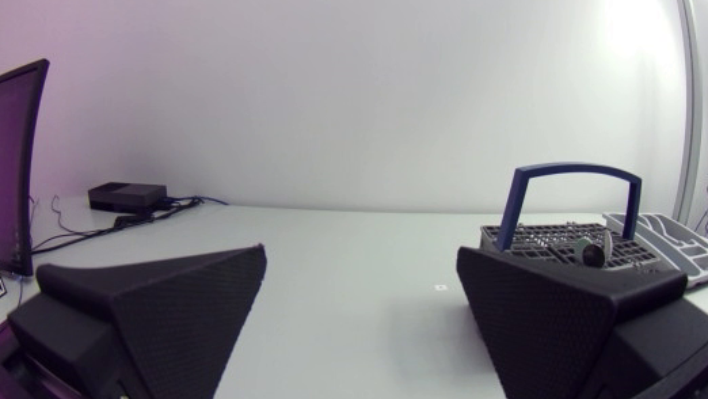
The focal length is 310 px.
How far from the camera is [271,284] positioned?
446 mm

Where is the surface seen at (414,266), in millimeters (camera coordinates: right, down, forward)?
(104, 118, 520)

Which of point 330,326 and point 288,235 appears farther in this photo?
point 288,235

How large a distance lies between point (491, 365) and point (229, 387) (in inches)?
10.73

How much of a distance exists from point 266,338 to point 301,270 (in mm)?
174

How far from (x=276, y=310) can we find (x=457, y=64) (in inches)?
27.61

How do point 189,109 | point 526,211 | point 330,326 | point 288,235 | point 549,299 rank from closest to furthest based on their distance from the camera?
point 549,299 → point 330,326 → point 288,235 → point 189,109 → point 526,211

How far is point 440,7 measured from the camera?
0.662 meters

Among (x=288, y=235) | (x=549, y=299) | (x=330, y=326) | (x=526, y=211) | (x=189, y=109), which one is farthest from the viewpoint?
(x=526, y=211)

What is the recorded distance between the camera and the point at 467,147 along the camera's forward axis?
2.546 feet

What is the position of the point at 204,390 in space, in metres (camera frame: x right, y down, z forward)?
(-0.042, 0.055, 0.068)

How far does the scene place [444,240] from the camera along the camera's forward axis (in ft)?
2.056

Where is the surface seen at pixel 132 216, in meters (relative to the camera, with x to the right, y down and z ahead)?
(-0.551, 0.053, 0.621)

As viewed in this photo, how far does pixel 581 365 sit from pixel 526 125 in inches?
34.40

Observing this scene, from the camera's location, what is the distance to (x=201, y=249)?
536 mm

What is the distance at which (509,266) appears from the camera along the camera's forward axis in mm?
76

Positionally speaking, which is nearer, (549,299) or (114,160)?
(549,299)

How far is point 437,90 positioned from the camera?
73.2cm

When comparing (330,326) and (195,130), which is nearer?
(330,326)

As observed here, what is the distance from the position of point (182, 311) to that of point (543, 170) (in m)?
0.311

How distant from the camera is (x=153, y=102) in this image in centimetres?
73.2

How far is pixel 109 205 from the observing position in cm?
65.4

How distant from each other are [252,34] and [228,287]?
78.4 cm
